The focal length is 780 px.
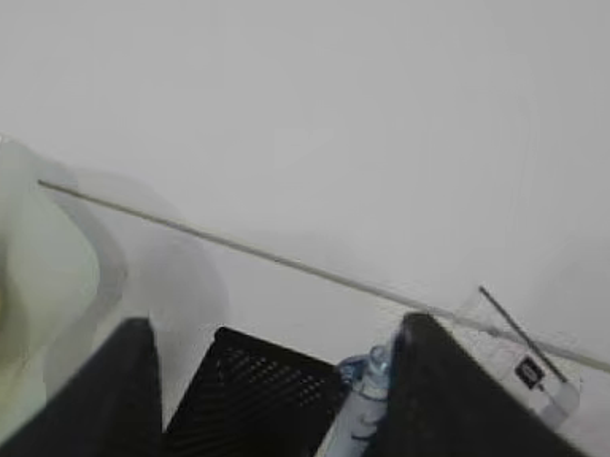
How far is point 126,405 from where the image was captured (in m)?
0.095

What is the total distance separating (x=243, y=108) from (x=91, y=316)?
13.6 cm

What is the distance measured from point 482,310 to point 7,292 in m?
0.189

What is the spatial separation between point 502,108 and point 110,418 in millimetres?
335

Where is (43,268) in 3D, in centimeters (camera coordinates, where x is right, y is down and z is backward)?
(-9.7, 1.5, -28.9)

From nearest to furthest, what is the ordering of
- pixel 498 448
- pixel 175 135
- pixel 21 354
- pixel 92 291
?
pixel 498 448 < pixel 92 291 < pixel 21 354 < pixel 175 135

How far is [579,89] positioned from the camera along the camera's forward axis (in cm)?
39.7

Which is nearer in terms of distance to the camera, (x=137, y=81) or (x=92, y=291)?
(x=92, y=291)

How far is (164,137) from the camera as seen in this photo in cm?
38.7

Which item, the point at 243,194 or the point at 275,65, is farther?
the point at 275,65

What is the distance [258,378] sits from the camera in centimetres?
19.9

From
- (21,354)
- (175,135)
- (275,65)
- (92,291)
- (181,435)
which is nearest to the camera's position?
(181,435)

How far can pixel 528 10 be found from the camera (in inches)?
17.26

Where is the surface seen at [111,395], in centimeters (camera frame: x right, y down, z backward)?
(-2.3, 1.9, -9.2)

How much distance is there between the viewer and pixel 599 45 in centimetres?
41.7

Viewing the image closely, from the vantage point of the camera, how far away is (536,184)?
1.179 feet

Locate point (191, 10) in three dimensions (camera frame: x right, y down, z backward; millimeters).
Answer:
(-67, -129, -451)

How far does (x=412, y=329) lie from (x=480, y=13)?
36.0 cm

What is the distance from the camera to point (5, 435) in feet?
0.847

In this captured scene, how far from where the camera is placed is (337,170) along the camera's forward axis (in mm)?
369

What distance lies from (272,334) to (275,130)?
4.57 inches

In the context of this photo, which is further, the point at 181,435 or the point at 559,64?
the point at 559,64

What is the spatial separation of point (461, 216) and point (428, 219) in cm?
1.5
